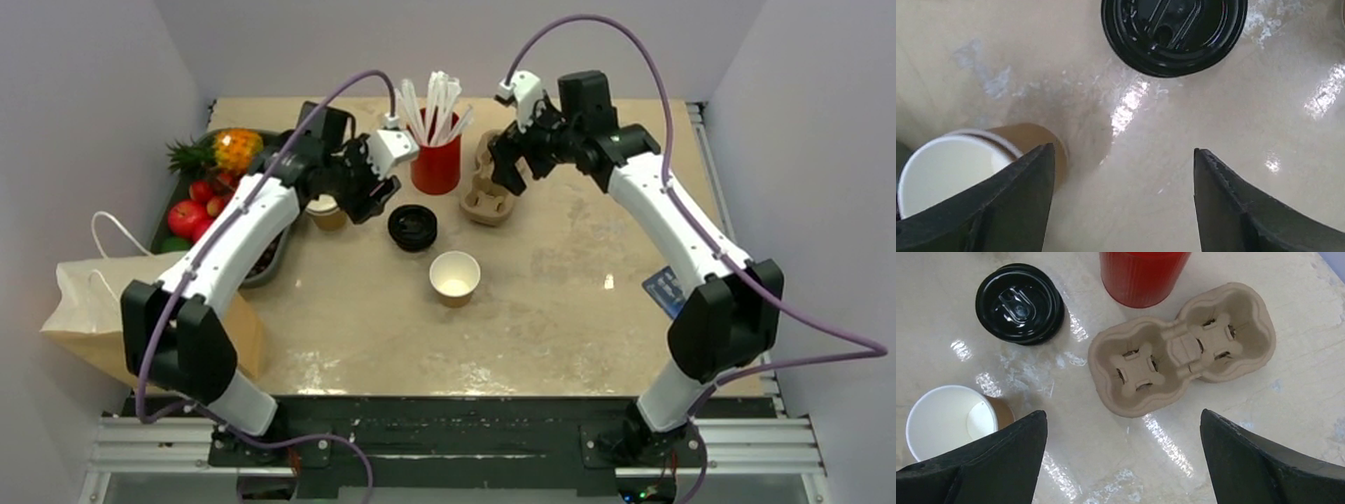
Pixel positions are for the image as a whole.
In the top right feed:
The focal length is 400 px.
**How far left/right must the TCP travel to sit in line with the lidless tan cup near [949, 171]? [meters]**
From here, 0.113 meters left.

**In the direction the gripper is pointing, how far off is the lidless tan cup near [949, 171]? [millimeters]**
Something like 46 millimeters.

